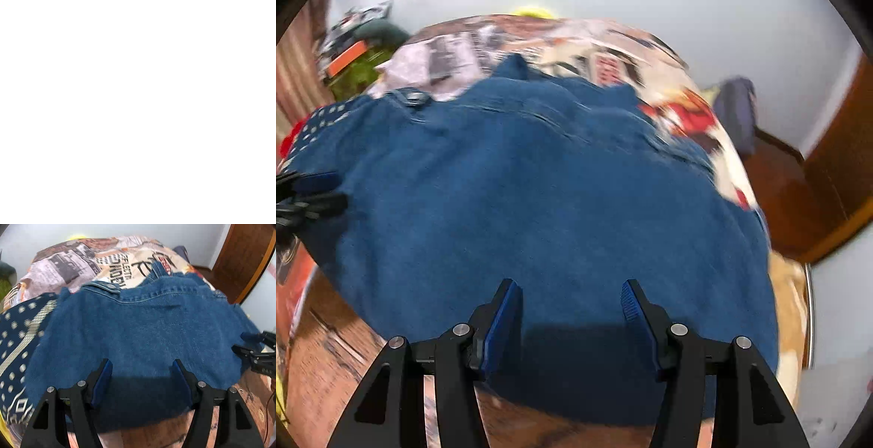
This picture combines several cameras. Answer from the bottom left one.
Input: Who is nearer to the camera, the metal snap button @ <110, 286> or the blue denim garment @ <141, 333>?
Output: Going with the blue denim garment.
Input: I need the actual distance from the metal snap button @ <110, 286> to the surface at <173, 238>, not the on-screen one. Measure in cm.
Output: 149.4 centimetres
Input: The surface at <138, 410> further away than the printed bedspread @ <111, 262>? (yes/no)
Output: no
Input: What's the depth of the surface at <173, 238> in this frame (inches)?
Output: The surface at <173, 238> sits about 39.6 inches away.
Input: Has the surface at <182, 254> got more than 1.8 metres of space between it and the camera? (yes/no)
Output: no
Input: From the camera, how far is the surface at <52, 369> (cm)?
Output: It's roughly 9.5 centimetres from the lens.
